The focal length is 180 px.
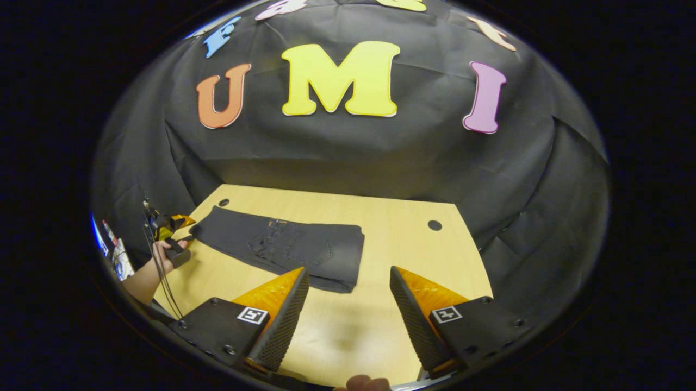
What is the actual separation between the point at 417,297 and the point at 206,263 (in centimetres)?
57.9

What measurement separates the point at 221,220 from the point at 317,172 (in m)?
0.424

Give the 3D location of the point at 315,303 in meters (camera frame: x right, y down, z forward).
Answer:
(-0.078, 0.268, 0.326)

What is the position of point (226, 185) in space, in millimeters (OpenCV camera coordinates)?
(-635, -84, 742)

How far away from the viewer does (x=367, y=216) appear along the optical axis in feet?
1.939

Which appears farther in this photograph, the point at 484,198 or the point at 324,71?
the point at 484,198

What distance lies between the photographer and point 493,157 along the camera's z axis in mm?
479

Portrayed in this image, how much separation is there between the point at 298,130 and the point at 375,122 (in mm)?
240

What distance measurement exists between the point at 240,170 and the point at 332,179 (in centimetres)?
41.2

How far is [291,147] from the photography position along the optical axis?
54.4cm

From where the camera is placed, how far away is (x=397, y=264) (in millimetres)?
431

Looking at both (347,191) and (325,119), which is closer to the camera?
(325,119)

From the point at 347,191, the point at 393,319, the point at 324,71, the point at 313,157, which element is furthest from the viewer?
the point at 347,191

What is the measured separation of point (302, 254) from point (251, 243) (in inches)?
6.63

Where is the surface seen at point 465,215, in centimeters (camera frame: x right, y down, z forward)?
(51.9, 8.2, 65.5)

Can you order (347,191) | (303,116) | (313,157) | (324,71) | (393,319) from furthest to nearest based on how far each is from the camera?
(347,191) > (313,157) > (303,116) > (324,71) > (393,319)

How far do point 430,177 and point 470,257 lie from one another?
1.142ft

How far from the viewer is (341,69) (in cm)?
35.6

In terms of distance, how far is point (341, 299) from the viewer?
0.341 metres

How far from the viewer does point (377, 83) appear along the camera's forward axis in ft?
1.237

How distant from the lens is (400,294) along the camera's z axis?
0.363 ft

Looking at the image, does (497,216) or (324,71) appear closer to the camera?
(324,71)

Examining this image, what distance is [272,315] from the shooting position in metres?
0.071
